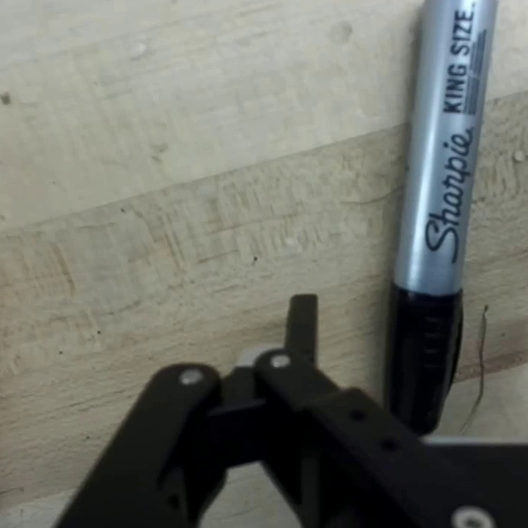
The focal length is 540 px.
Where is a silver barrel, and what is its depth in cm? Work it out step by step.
Location: (443, 183)
Edge pixels: (411, 140), (478, 149)
Size in pixels = √((478 − 411)² + (149 − 140)²) = 68 px
True size ≈ 2.0 cm
Depth = focal length × true size ÷ size in pixels = 540 × 2.0 ÷ 68 = 15.9 cm
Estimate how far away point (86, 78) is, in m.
0.163
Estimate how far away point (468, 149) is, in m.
0.157
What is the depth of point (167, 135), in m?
0.168
